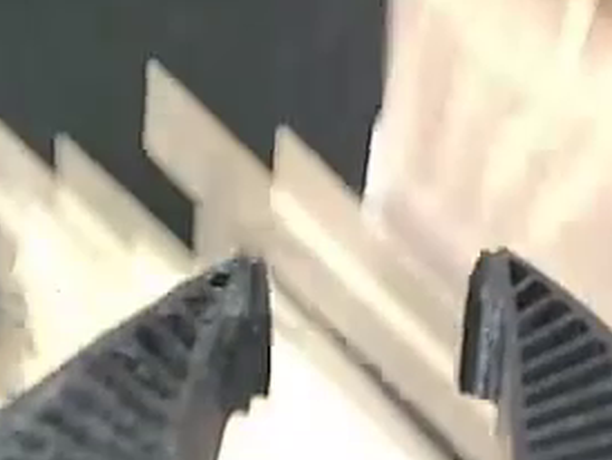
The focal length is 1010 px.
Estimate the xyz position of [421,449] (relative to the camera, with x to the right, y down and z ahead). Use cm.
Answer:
(3.3, 6.2, 29.8)

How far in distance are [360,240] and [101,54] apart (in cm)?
10.6

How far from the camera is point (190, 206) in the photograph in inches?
12.53

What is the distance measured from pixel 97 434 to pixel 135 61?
0.249 m

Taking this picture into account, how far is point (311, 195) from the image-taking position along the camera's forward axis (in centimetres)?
31.8

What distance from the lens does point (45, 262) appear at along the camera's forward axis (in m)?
0.314

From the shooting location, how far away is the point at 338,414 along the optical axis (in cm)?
30.0

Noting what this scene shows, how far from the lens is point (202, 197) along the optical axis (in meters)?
0.319

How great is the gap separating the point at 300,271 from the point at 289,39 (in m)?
0.079

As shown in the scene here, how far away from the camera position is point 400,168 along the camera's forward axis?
1.043 feet

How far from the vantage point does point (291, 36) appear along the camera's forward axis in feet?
1.092

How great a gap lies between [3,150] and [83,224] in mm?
37

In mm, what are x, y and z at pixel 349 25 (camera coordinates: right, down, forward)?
(15, -68, 334)

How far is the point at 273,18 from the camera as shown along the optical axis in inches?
13.19

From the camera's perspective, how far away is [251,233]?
0.315 m

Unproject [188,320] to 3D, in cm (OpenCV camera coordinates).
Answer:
(-1.3, 1.0, 11.6)

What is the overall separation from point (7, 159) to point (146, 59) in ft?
0.178
